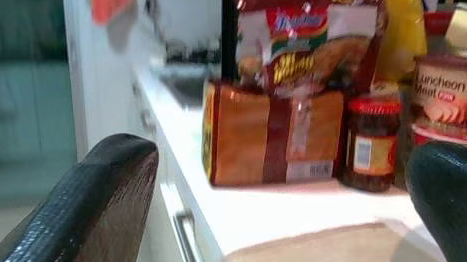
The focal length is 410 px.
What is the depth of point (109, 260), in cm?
7.0
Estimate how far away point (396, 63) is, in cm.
55.9
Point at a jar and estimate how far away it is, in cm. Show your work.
Location: (373, 114)
Edges: (348, 141), (396, 145)
Size in pixels = √((396 − 348)² + (145 − 141)²) = 48 px
Physical size ≈ 5.7 cm
Depth = focal length × physical size / size in pixels = 410 × 5.7 / 48 = 48.7 cm
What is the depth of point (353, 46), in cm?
49.0
